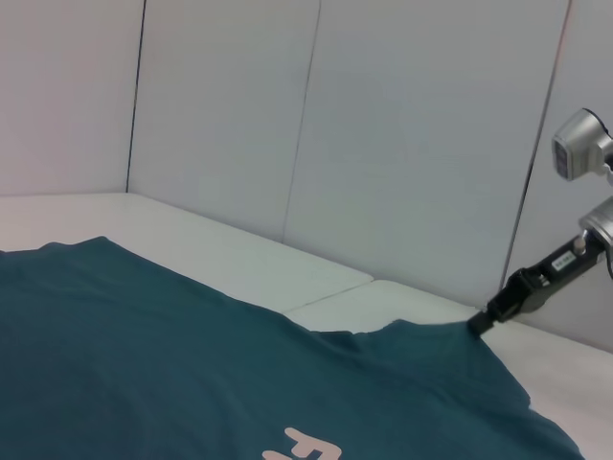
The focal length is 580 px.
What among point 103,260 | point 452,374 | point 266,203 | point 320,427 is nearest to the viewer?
point 320,427

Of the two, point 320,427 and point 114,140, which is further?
point 114,140

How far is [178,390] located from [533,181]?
1.913ft

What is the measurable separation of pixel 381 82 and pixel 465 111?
5.73 inches

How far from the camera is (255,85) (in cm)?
105.7

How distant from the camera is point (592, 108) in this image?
776 mm

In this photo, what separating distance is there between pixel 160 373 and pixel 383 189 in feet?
1.789

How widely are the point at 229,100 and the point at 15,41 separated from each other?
0.361 m

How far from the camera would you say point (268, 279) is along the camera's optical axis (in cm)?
82.7

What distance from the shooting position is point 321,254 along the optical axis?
3.338 feet

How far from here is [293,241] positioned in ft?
3.432

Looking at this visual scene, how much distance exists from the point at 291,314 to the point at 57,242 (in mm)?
338

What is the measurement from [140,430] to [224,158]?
747 mm

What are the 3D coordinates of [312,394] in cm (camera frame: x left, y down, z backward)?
(-1.1, 14.1, -51.2)

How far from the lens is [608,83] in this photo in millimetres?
764

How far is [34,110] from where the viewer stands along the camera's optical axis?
3.331 feet

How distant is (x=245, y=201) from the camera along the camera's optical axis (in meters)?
1.092

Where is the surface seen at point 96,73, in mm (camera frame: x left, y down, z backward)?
(381, -300, -1100)

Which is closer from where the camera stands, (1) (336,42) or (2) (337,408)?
(2) (337,408)

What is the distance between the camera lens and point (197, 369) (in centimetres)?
52.1

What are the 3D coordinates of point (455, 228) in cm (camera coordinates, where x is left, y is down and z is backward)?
(-23.5, -0.8, -88.7)

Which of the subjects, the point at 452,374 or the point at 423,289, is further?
the point at 423,289

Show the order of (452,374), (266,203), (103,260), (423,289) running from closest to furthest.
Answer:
1. (452,374)
2. (103,260)
3. (423,289)
4. (266,203)
